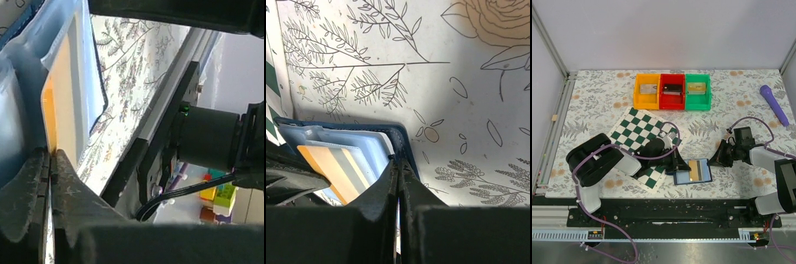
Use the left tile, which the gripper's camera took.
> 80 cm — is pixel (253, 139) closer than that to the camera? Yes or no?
Yes.
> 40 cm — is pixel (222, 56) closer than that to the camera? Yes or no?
No.
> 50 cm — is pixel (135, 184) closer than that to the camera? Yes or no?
Yes.
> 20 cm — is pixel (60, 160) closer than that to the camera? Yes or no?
Yes.
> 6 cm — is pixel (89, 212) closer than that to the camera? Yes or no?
No.
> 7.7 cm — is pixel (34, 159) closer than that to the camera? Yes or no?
No.
